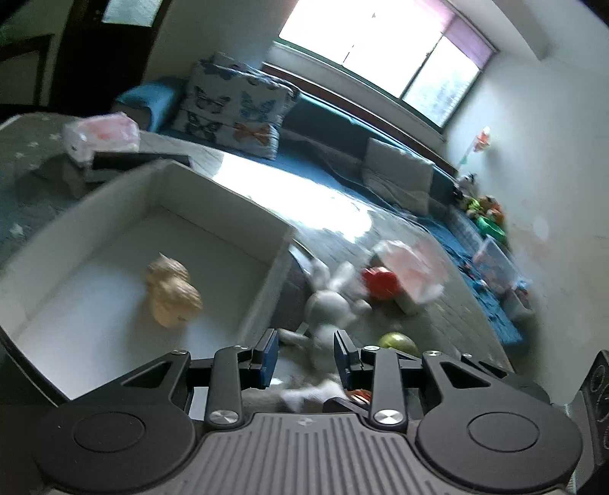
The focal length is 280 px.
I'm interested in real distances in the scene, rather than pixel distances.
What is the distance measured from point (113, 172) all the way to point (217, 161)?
8.83 inches

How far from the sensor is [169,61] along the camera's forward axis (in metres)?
1.318

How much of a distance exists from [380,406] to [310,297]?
0.295 meters

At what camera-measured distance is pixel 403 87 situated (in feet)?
7.595

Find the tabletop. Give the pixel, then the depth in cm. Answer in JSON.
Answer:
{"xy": [342, 236], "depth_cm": 51.4}

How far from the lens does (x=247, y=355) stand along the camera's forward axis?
10.8cm

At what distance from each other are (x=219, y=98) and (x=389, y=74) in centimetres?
185.8

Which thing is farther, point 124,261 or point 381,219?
point 381,219

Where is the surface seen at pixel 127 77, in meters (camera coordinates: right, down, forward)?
(-1.269, -1.341, 1.351)

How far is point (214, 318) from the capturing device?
0.869ft

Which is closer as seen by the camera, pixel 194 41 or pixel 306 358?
pixel 306 358

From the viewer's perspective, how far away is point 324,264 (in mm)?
422

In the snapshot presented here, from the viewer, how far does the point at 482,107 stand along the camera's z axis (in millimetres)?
2114

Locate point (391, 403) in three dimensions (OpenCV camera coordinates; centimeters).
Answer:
(2.3, 3.6, 6.8)

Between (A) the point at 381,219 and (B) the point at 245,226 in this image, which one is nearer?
(B) the point at 245,226

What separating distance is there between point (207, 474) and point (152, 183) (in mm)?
329

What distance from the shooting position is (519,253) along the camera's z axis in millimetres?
1697

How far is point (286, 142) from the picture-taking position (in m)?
1.693
